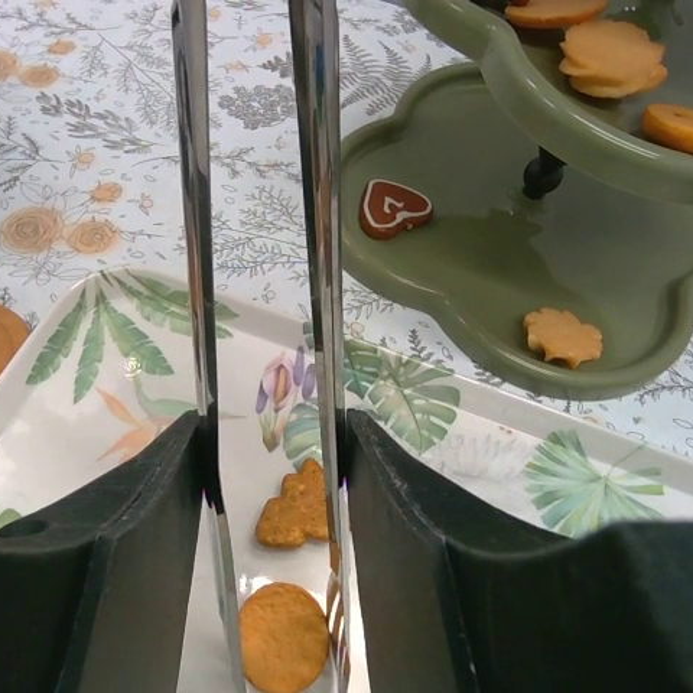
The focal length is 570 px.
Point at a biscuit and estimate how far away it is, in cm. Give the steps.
Pixel: (282, 621)
Endpoints: (241, 637), (328, 637)
Apparent span = 328 - 241 = 87 px
Physical span ≈ 3.7 cm
Depth = focal length * physical span / apparent span = 570 * 3.7 / 87 = 24.2 cm
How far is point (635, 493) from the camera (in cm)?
28.9
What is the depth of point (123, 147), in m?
0.41
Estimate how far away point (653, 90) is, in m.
0.23
